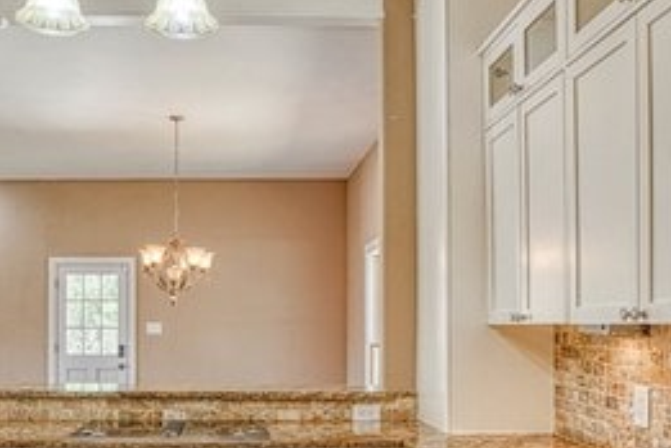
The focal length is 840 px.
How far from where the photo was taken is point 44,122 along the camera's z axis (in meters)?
6.44

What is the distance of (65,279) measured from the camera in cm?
857

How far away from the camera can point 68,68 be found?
517 cm

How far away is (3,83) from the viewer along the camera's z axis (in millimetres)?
5439

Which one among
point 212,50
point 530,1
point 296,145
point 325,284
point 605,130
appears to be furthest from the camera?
point 325,284

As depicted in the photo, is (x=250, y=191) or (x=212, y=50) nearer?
(x=212, y=50)

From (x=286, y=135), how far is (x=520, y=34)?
4.32 metres

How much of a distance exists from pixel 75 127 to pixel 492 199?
4433 millimetres

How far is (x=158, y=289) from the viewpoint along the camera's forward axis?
28.2ft

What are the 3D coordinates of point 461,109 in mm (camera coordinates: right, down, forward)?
(454, -413, 3268)

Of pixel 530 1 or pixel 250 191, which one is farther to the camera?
pixel 250 191

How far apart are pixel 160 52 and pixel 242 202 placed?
3.98 meters

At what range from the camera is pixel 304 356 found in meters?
8.75

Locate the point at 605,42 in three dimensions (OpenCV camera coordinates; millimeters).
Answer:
(654, -436, 2233)

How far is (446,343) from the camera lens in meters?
3.17

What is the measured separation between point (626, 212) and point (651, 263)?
18cm

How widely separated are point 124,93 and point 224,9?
218 cm

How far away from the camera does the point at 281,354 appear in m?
8.73

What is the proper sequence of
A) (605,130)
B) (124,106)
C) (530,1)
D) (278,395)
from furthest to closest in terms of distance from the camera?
(124,106) > (278,395) > (530,1) > (605,130)

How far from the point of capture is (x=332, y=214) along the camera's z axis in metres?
8.95

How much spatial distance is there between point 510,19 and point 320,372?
626cm

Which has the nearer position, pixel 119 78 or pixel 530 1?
pixel 530 1

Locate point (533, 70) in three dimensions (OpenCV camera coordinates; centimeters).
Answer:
(59, -46, 275)
